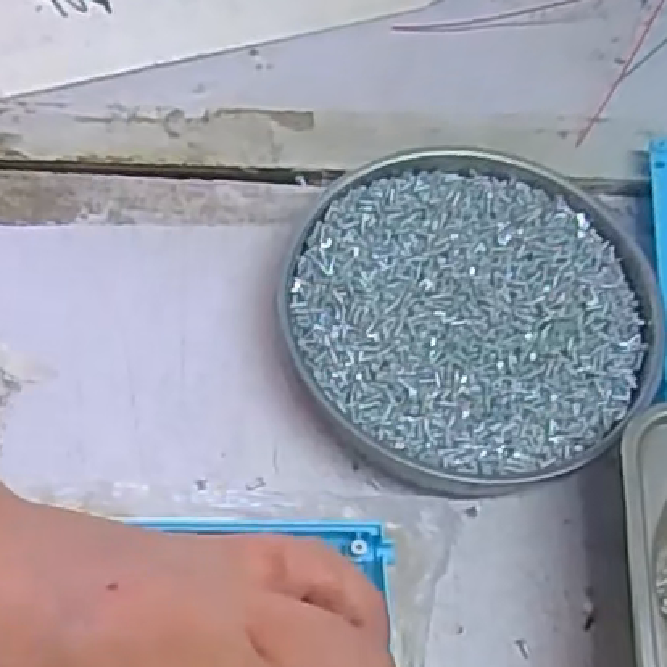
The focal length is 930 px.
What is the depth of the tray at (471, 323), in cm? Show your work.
Opposite edges: (279, 323), (665, 323)
True span ~ 14.3 cm
Span in pixels = 665 - 279 = 386 px
Depth = focal length * true span / span in pixels = 930 * 14.3 / 386 = 34.5 cm
